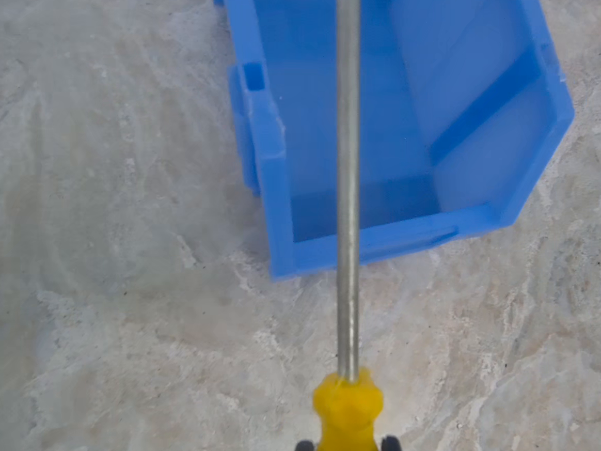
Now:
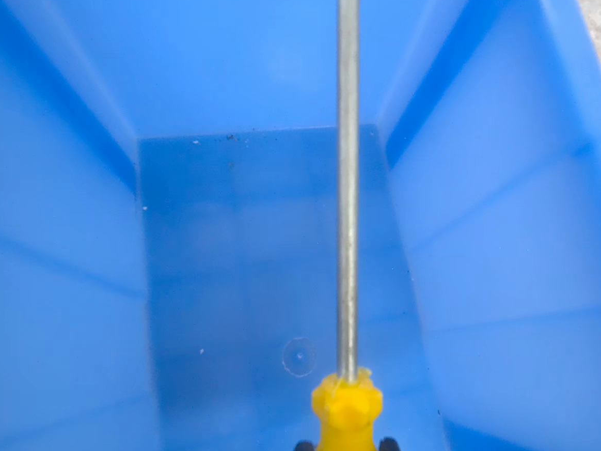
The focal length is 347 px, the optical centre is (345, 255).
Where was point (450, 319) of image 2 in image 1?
[431, 64]
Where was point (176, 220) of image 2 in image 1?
[260, 14]
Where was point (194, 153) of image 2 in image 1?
out of view
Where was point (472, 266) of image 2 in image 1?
[443, 14]
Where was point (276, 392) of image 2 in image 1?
[326, 120]
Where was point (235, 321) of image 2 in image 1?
[300, 77]
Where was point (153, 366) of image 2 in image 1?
hidden
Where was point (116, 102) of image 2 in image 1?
out of view
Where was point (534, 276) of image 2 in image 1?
out of view
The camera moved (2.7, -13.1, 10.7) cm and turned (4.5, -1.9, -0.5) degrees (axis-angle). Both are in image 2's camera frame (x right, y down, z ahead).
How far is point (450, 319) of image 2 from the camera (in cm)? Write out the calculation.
Same point in image 1: (431, 64)
Lens distortion: small, but non-square pixels can throw off triangulation
Estimated depth ≈ 14.5 cm
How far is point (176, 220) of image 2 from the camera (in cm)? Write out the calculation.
Same point in image 1: (260, 14)
Lens distortion: small, but non-square pixels can throw off triangulation
Estimated depth ≈ 16.4 cm
